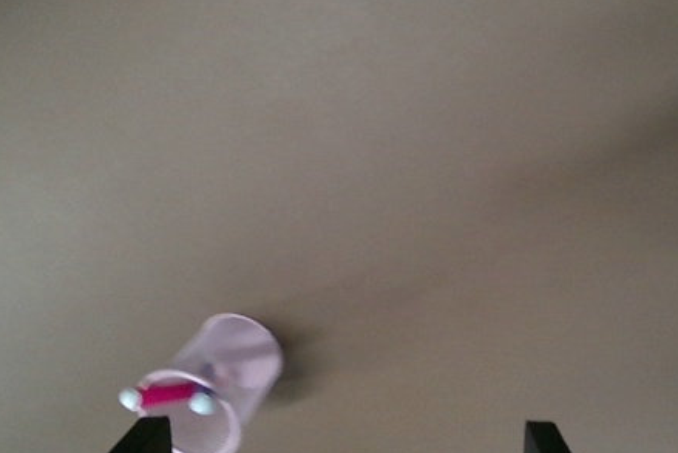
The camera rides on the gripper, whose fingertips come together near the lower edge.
For alignment with the holder at 221,385, is a left correction of the hand required? (Y/N)

Y

How deep is the holder at 221,385 relative to the fingertips, in the gripper's pointing direction? (Unit: cm)

Approx. 31.6 cm.

